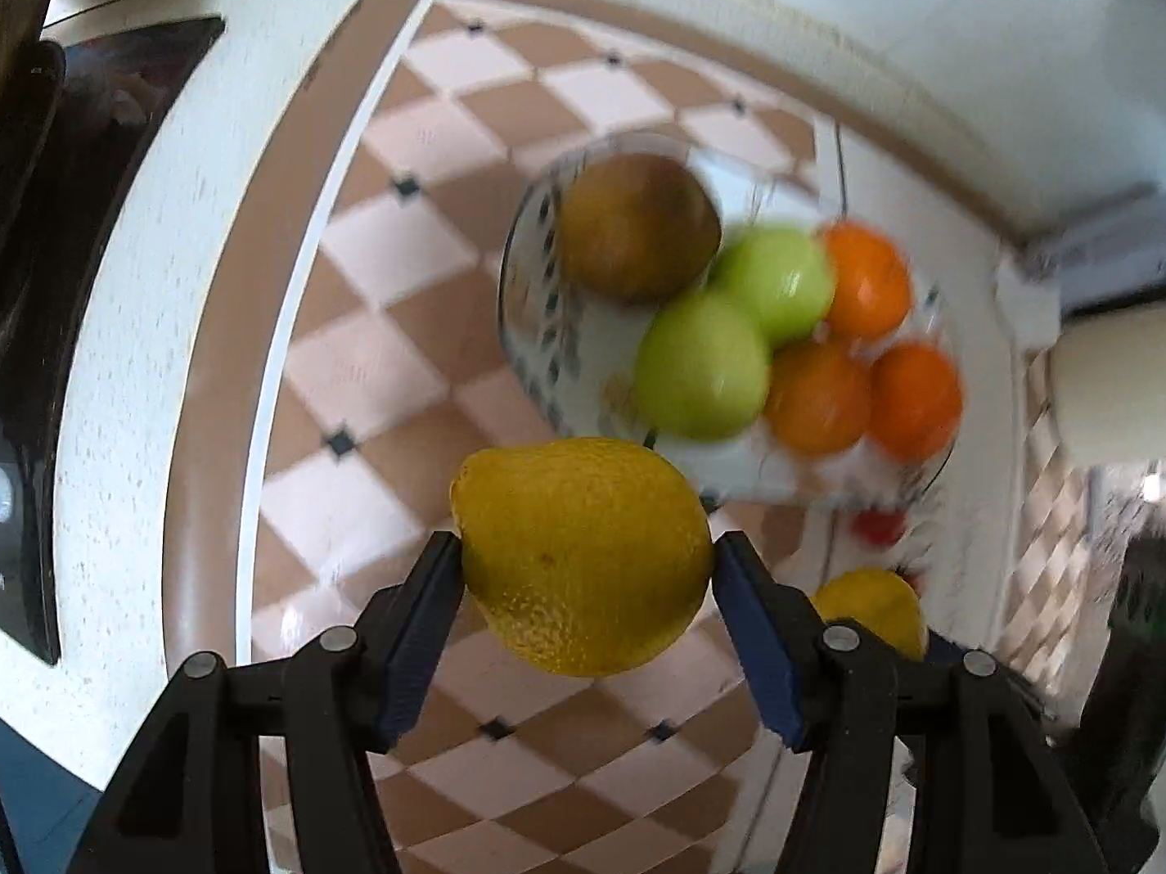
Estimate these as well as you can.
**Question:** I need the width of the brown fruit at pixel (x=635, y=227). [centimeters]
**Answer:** 6.4

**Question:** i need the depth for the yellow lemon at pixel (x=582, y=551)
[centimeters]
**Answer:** 9.2

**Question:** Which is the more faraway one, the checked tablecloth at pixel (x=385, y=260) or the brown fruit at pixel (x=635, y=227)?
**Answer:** checked tablecloth

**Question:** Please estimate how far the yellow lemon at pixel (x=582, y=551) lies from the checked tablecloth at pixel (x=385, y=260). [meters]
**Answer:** 0.170

